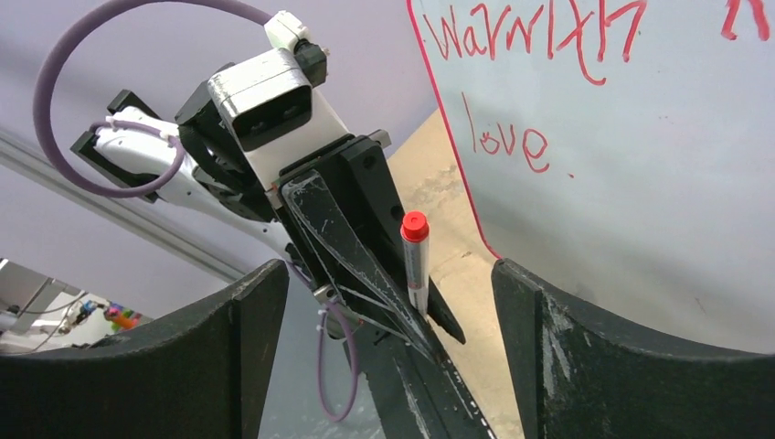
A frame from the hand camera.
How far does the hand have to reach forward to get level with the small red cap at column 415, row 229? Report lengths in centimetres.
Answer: 1.6 cm
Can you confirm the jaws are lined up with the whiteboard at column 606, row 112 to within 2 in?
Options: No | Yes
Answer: No
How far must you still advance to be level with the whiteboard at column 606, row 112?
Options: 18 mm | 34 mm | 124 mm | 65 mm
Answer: 124 mm
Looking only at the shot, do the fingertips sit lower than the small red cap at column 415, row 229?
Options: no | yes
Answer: yes
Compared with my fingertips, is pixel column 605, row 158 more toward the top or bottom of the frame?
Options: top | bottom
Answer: top
